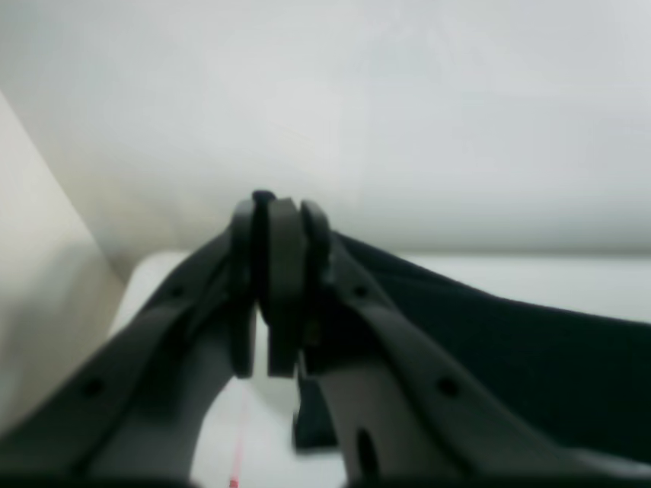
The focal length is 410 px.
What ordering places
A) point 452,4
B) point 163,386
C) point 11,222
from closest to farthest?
point 163,386, point 452,4, point 11,222

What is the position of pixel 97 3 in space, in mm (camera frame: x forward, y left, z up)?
(438, 255, 271)

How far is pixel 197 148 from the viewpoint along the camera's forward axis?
0.576 metres

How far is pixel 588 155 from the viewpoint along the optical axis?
1.883 ft

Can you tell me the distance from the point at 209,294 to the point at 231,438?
0.451m

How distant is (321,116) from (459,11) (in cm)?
18.4

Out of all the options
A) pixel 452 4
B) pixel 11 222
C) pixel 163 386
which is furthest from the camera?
pixel 11 222

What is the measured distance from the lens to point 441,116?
0.534 metres

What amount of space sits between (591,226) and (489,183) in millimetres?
180

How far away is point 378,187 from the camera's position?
61.5 centimetres

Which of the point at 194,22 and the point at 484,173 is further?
the point at 484,173

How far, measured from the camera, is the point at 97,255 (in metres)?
0.752

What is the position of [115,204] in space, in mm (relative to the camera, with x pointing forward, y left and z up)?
(667, 358, 68)

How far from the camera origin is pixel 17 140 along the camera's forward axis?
1.824 feet

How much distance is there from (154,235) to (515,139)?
57.9 cm

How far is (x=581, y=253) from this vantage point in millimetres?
699

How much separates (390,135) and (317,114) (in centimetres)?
9.8

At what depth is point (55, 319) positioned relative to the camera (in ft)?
2.175

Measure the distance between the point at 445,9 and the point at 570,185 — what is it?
0.309 metres

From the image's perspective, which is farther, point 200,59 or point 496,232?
point 496,232

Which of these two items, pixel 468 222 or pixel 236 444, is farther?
pixel 468 222

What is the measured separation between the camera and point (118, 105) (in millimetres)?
529

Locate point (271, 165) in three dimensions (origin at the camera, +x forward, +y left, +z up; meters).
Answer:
(0.593, 0.079, 0.113)
